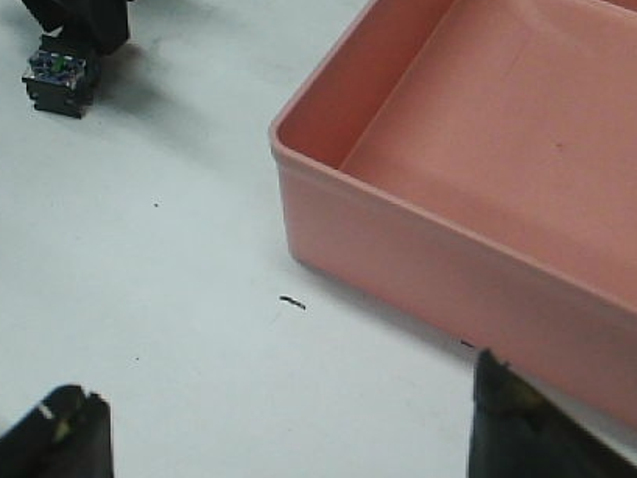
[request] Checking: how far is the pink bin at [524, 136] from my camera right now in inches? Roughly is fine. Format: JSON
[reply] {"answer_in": 19}
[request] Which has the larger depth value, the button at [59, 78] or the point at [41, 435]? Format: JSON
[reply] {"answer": "button at [59, 78]"}
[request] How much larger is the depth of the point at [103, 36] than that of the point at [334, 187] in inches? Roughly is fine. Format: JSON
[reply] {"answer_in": 4}
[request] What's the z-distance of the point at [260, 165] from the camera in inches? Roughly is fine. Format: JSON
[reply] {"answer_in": 18}
